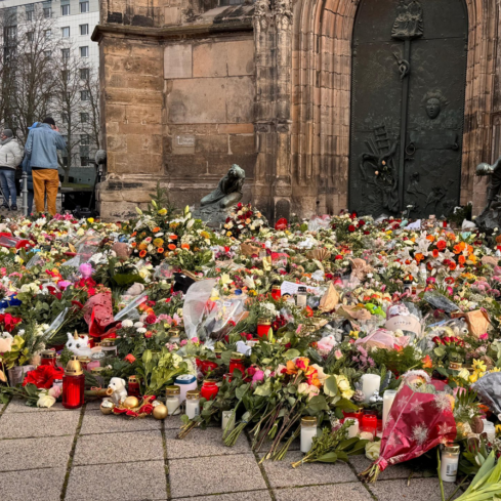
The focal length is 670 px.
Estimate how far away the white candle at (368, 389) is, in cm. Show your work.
Edge pixels: (369, 373), (368, 401)
Actual size ≈ 14.4 cm
Apparent size = √((369 - 368)² + (401 - 373)²) = 28 px
Distance = focal length × actual size / apparent size = 670 × 14.4 / 28 = 344.6 cm
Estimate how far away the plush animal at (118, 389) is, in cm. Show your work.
Edge pixels: (114, 376), (118, 405)
Actual size ≈ 15.5 cm
Apparent size = √((118 - 114)² + (405 - 376)²) = 29 px
Distance = focal length × actual size / apparent size = 670 × 15.5 / 29 = 358.1 cm
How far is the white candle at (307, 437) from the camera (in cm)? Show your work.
Edge pixels: (308, 416), (308, 452)
Actual size ≈ 16.3 cm
Apparent size = 452 - 416 = 36 px
Distance = focal length × actual size / apparent size = 670 × 16.3 / 36 = 303.4 cm
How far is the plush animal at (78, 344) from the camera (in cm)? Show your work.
Edge pixels: (65, 345), (90, 345)
Actual size ≈ 15.2 cm
Apparent size = 90 - 65 = 25 px
Distance = focal length × actual size / apparent size = 670 × 15.2 / 25 = 407.4 cm
